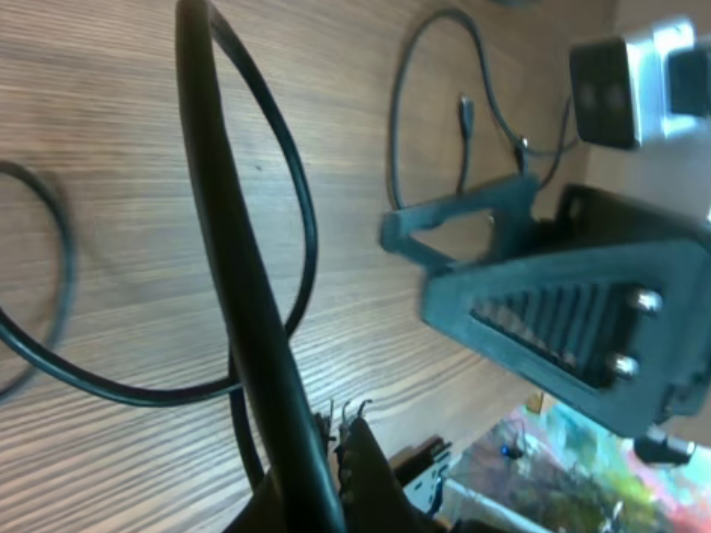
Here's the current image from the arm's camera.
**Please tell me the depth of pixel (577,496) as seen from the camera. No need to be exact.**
2.02 metres or so.

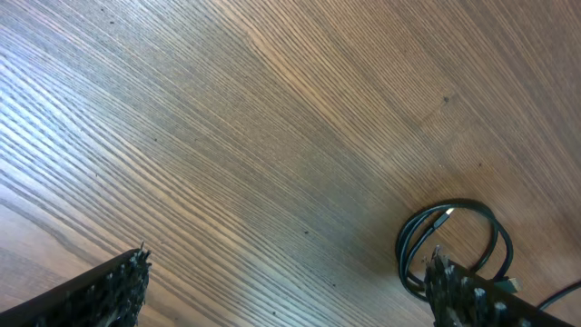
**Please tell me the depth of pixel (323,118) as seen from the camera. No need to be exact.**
0.25 metres or so.

